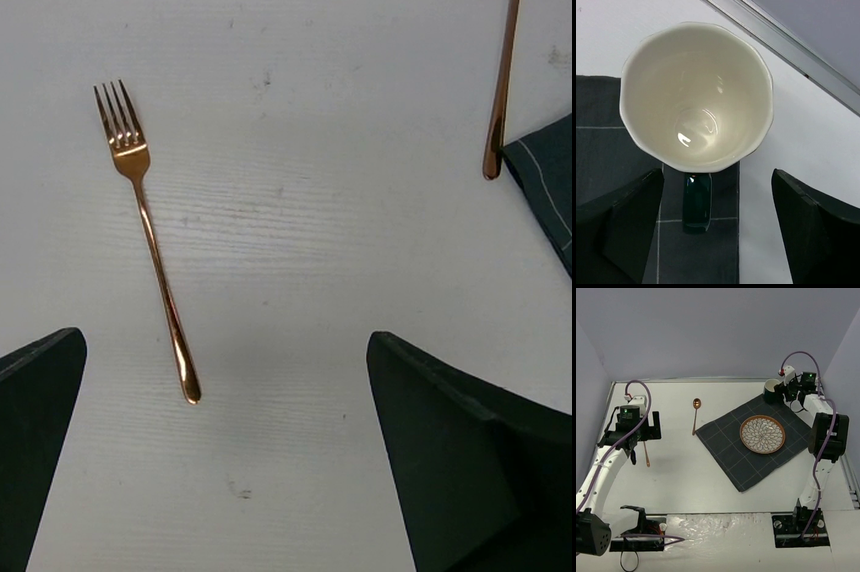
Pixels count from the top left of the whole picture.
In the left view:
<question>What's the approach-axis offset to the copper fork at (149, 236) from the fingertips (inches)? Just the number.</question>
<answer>5.6</answer>
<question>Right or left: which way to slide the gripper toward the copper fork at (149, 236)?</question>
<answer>left</answer>
